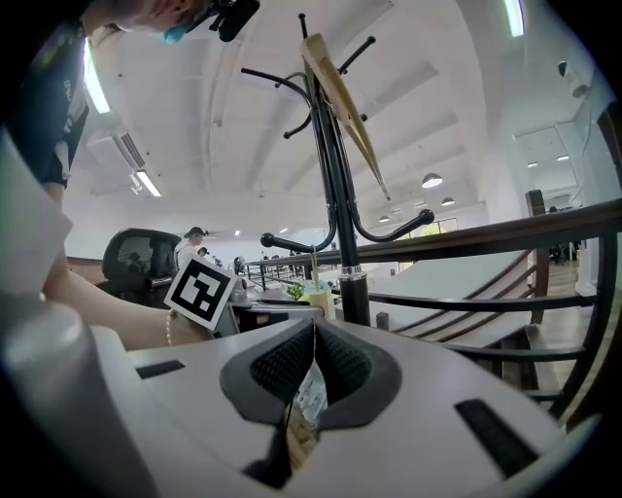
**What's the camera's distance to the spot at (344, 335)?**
The depth of the spot at (344, 335) is 0.076 metres.

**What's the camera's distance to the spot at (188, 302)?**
The depth of the spot at (188, 302) is 0.120 metres.

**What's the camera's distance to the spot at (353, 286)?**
The depth of the spot at (353, 286) is 0.238 metres.

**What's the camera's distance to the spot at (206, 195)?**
The depth of the spot at (206, 195) is 3.656 metres.

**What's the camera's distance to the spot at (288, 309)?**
The depth of the spot at (288, 309) is 0.175 metres.

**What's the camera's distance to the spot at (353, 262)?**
The depth of the spot at (353, 262) is 0.245 metres.

